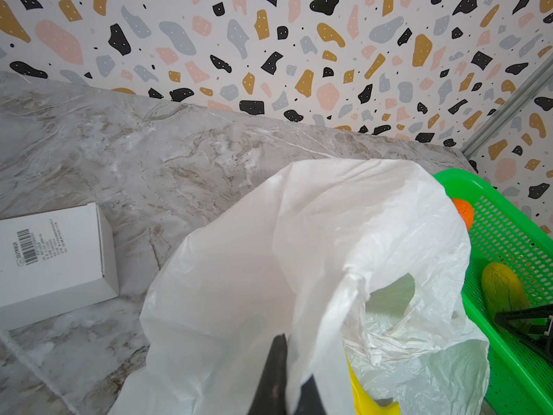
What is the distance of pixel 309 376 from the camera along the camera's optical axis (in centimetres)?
6.6

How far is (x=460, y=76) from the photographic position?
0.539 m

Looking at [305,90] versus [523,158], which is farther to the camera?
[523,158]

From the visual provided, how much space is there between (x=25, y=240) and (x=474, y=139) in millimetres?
970

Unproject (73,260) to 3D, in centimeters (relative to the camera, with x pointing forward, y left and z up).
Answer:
(23.9, 19.9, -4.9)

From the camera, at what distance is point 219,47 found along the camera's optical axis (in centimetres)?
45.7

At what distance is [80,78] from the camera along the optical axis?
47.0 cm

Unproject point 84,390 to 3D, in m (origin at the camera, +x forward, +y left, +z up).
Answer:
(0.221, 0.180, -0.161)

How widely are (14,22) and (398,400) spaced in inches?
29.10

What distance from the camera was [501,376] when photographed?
0.827 feet

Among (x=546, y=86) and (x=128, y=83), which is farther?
(x=546, y=86)

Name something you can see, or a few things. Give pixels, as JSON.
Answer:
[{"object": "plastic bag", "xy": [250, 269]}]

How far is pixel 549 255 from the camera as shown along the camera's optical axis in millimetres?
350

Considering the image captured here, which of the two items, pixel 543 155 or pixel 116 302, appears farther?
pixel 543 155

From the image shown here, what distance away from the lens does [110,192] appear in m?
0.348

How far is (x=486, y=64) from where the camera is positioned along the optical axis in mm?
524

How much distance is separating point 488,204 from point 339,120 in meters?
0.359

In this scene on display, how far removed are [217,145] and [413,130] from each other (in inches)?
21.13
